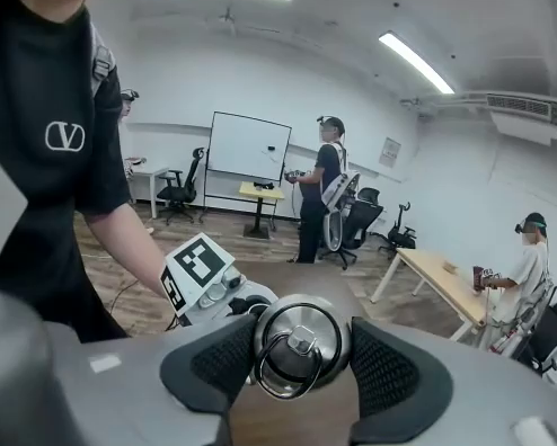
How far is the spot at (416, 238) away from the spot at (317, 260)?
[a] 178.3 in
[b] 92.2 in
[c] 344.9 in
b
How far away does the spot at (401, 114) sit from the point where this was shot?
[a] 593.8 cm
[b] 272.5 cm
b
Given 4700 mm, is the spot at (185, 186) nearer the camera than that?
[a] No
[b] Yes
b
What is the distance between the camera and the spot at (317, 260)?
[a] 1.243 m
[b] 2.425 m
b
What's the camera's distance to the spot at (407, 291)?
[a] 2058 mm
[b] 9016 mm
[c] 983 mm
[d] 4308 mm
a
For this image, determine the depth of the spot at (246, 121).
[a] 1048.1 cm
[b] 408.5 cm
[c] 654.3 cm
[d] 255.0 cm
d
